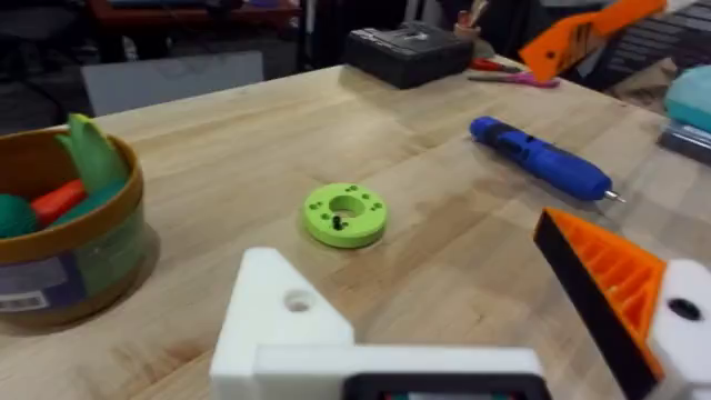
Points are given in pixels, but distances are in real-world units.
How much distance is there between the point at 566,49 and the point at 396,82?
0.400m

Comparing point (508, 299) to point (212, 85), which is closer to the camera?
point (508, 299)

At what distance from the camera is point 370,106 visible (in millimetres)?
674

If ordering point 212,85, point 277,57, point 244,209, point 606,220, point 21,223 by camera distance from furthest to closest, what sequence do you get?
point 277,57
point 212,85
point 606,220
point 244,209
point 21,223

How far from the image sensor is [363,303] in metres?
0.353

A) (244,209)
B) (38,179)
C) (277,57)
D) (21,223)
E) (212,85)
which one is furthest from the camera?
(277,57)

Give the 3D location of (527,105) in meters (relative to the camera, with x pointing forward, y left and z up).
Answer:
(0.756, -0.327, 0.185)

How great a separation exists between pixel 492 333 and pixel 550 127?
18.76 inches

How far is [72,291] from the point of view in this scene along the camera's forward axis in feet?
0.927

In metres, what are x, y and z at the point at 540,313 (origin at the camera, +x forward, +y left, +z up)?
(0.367, -0.171, -0.099)

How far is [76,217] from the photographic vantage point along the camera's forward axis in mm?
281

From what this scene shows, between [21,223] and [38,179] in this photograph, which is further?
[38,179]

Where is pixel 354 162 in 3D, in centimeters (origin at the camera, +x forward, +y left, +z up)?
(53.2, -0.3, 5.4)

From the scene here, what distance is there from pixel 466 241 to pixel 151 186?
0.349 metres

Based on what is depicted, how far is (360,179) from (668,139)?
538mm

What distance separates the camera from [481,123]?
1.963 ft

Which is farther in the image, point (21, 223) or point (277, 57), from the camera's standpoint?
point (277, 57)

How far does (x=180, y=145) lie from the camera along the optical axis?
1.701 ft

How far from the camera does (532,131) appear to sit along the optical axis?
26.25 inches

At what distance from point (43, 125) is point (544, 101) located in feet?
7.604

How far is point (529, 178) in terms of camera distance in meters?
0.551

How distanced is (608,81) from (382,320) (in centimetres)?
170.8

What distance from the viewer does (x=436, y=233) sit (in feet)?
1.433
